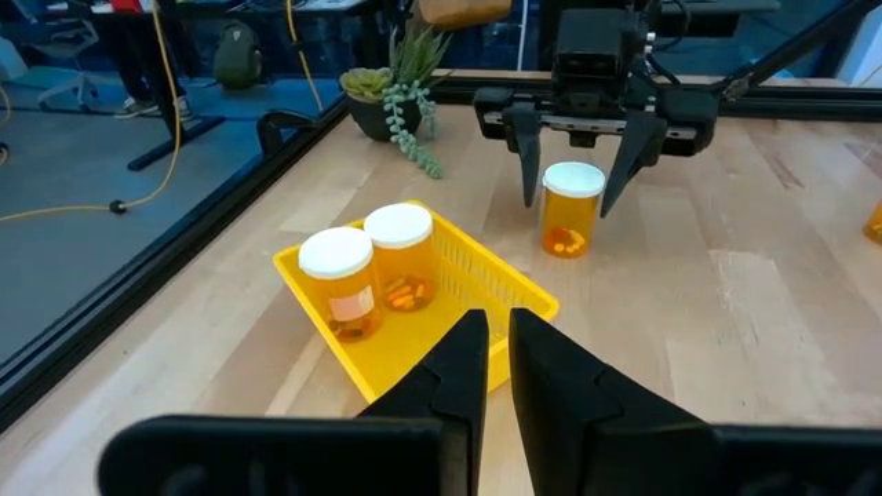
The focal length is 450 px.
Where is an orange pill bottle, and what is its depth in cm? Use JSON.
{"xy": [573, 179], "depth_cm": 33.9}
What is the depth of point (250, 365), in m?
0.291
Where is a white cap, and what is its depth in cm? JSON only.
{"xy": [400, 222], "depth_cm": 29.5}
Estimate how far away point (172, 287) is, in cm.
35.7
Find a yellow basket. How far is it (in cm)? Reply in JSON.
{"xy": [483, 283], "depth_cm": 29.6}
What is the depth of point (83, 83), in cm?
335.6
